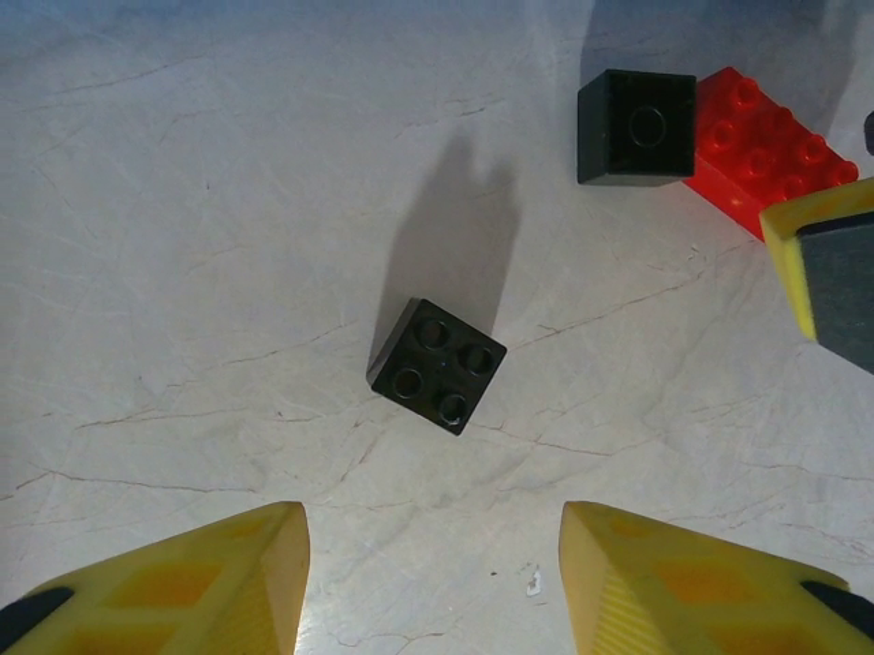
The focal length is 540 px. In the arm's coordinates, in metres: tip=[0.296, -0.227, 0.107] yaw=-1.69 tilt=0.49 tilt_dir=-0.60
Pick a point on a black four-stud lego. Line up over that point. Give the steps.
Black four-stud lego: at (437, 365)
Where the gripper would land: (368, 429)
Gap right in the picture: about 0.018 m
Gap up in the picture: about 0.022 m
Picture right, in the arm's axes = (cos(yaw), sin(yaw)) = (cos(-1.69), sin(-1.69)) = (-0.119, -0.993)
Picture up, in the arm's axes = (-sin(yaw), cos(yaw)) = (0.993, -0.119)
Move = gap right * picture right + gap up * picture up = 0.018 * (-0.119, -0.993) + 0.022 * (0.993, -0.119) = (0.020, -0.020) m
New position = tip + move = (0.296, -0.227) + (0.020, -0.020) = (0.316, -0.247) m
Length of the move = sqrt(0.020^2 + (-0.020)^2) = 0.028 m
Lined up already (within 0.02 m)? 0.028 >= 0.02, so no
